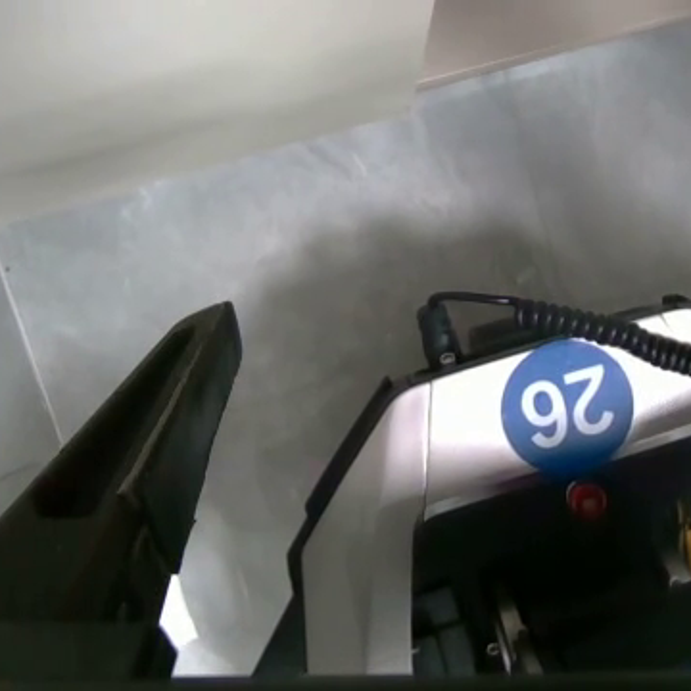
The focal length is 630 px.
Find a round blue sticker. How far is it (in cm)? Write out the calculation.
Location: (567, 402)
Edges: (519, 456), (614, 361)
Size in pixels = √((614 - 519)² + (456 - 361)²) = 134 px
Physical size ≈ 9.5 cm
Depth = focal length · physical size / size in pixels = 630 · 9.5 / 134 = 44.7 cm
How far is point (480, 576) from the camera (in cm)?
48.0
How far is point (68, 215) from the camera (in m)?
0.608
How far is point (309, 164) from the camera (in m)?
0.631
